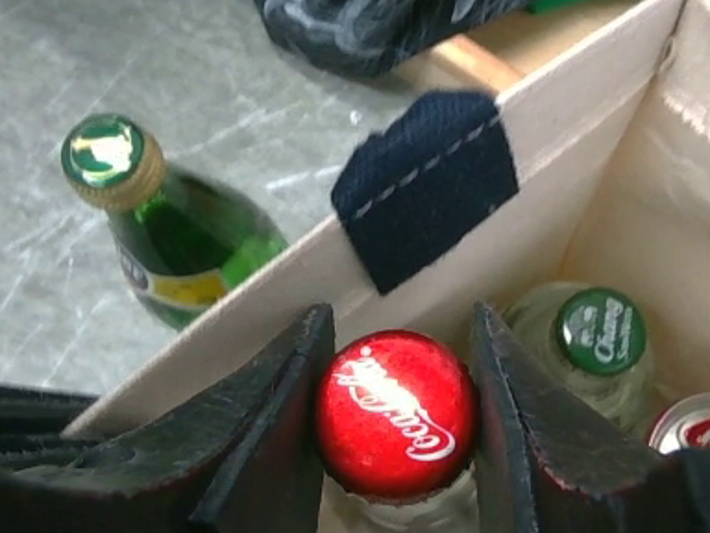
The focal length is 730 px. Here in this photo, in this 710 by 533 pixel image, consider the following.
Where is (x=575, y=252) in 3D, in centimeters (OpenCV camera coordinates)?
(8.5, -0.5, 27.2)

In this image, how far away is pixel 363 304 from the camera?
0.159 metres

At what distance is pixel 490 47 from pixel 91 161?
27.6cm

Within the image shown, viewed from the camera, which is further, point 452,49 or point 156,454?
point 452,49

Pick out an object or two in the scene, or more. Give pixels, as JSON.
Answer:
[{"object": "beverage", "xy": [396, 422]}]

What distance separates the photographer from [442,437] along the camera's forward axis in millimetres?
82

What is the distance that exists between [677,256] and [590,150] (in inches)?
2.33

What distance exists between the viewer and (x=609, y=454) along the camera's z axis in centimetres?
6.7

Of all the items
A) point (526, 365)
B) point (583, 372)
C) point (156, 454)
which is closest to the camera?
point (156, 454)

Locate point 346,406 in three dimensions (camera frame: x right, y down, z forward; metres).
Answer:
(-0.001, 0.018, 0.093)

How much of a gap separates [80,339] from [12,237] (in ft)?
0.249

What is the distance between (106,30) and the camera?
18.35 inches

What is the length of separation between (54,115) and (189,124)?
83mm

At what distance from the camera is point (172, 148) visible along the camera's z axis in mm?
437

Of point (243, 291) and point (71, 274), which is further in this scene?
point (71, 274)

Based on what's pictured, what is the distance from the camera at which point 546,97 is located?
14.4cm

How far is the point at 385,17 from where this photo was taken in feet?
1.192

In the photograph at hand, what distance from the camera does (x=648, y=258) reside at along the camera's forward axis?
0.236 m
